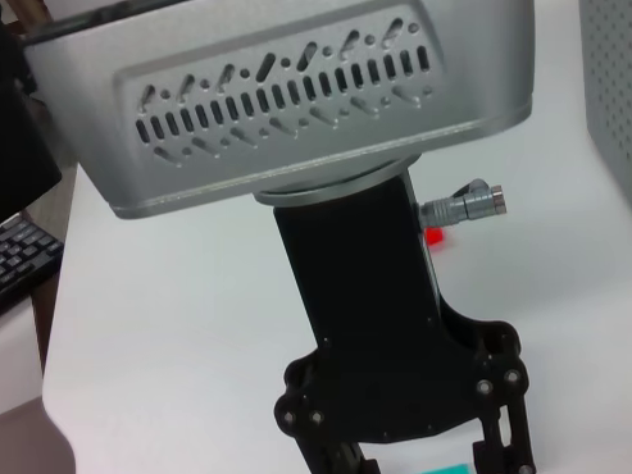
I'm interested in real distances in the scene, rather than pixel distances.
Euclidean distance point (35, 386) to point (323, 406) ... 58.3 centimetres.
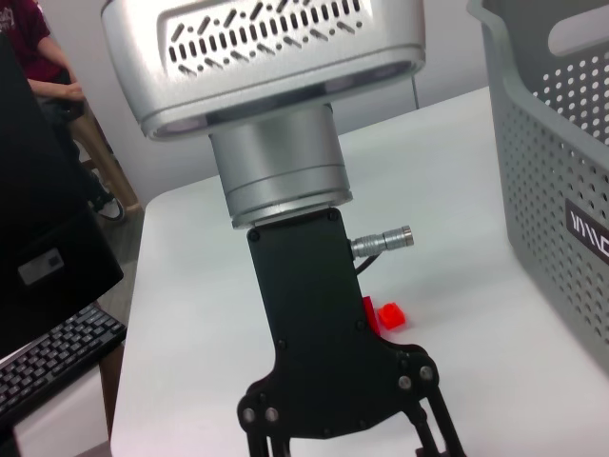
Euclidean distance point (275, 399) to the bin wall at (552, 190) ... 19.6 centimetres.
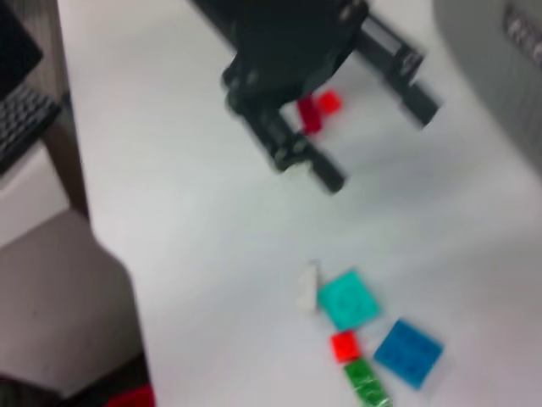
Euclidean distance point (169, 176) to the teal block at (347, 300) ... 18.8 centimetres.
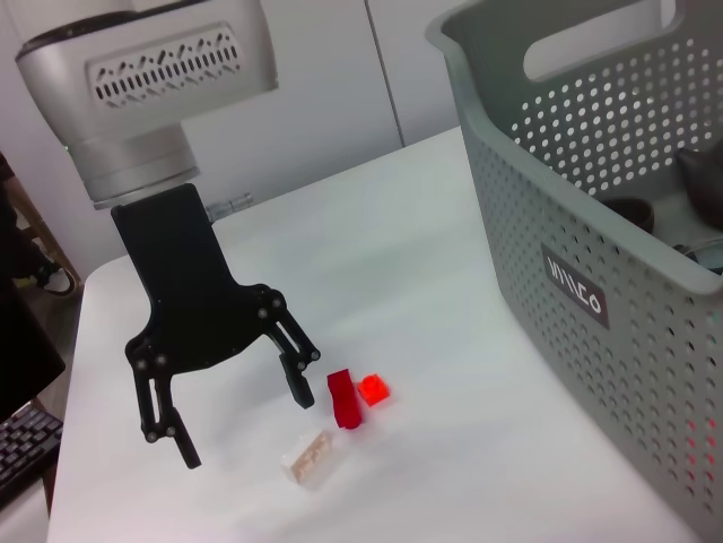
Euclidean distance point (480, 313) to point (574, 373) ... 12.4 centimetres.
